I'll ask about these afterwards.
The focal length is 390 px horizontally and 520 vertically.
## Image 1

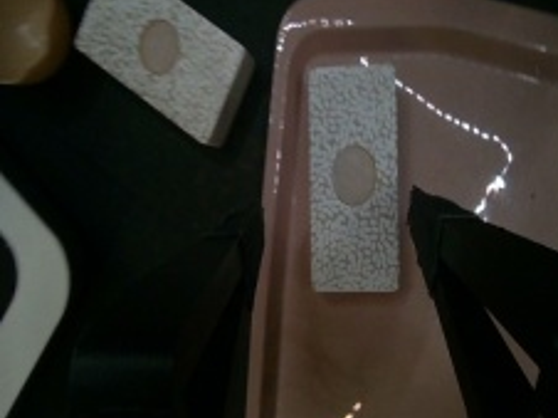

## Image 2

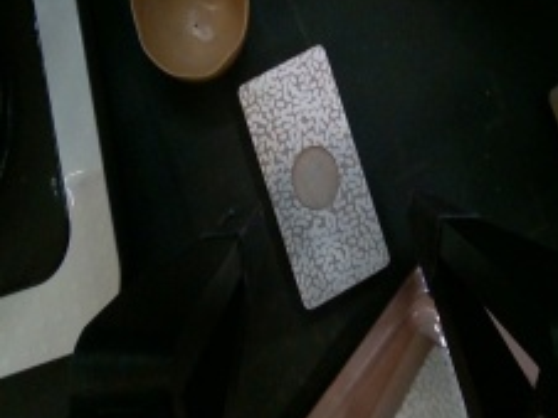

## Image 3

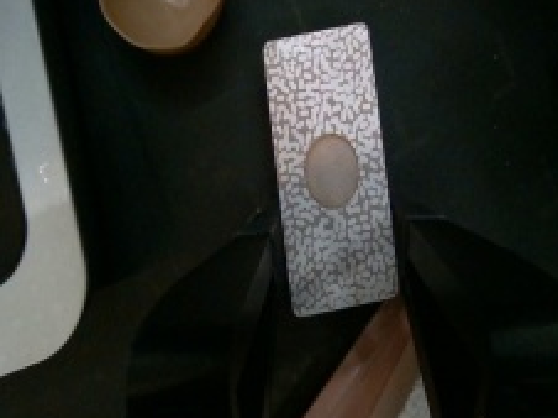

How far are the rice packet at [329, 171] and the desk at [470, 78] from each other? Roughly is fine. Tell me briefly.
Best guess: 7 centimeters.
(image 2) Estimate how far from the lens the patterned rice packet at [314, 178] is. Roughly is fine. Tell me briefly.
Looks like 15 centimeters.
